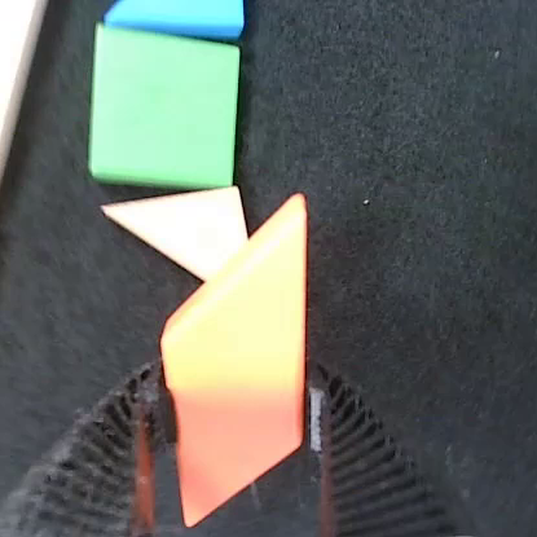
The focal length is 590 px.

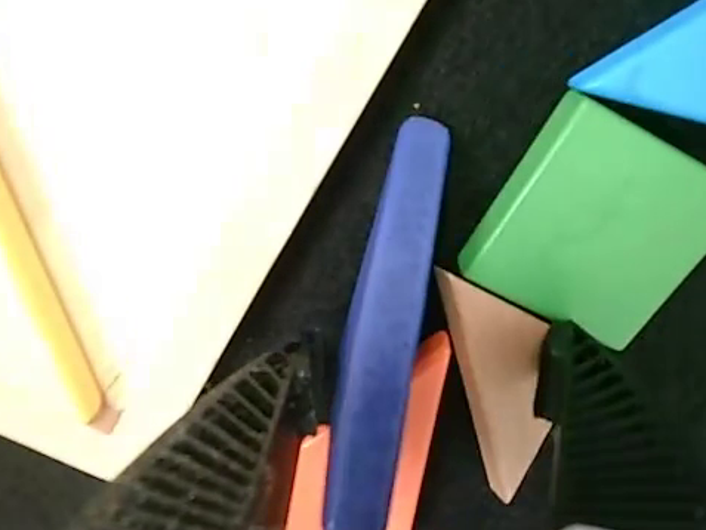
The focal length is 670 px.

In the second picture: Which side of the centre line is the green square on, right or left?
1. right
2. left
1
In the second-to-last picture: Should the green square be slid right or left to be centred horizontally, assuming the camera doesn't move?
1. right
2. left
1
